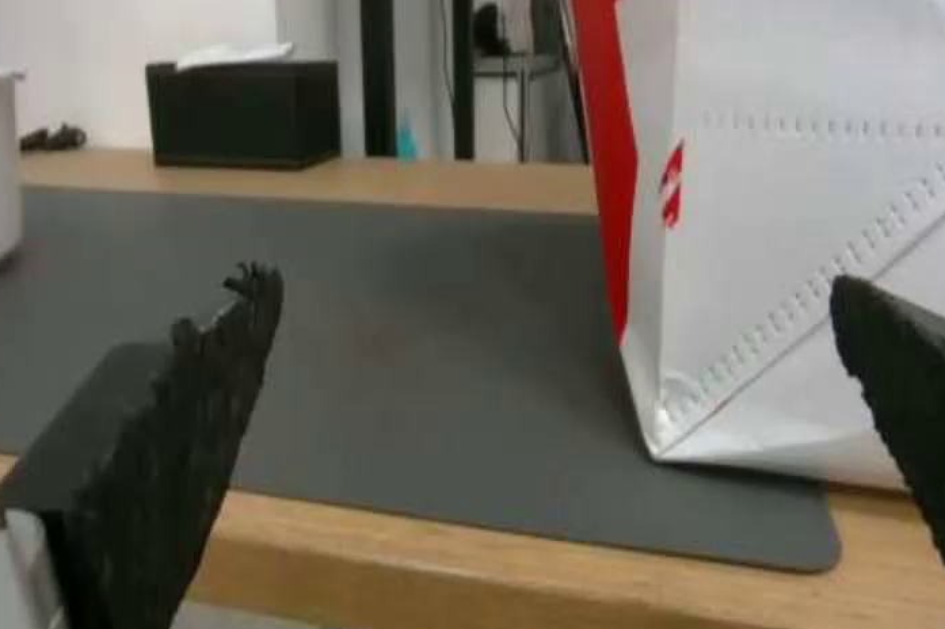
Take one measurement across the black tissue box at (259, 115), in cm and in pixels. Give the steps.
True size ≈ 22.3 cm
Endpoints: (151, 115), (338, 115)
Apparent size = 338 - 151 = 187 px
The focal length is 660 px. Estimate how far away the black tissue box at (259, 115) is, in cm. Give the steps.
Distance from the camera = focal length × true size / apparent size = 660 × 22.3 / 187 = 78.7 cm
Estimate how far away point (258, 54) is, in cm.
79.6
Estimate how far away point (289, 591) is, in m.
0.251
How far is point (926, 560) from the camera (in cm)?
23.3
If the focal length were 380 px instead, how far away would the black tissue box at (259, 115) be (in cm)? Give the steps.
Distance from the camera = focal length × true size / apparent size = 380 × 22.3 / 187 = 45.3 cm
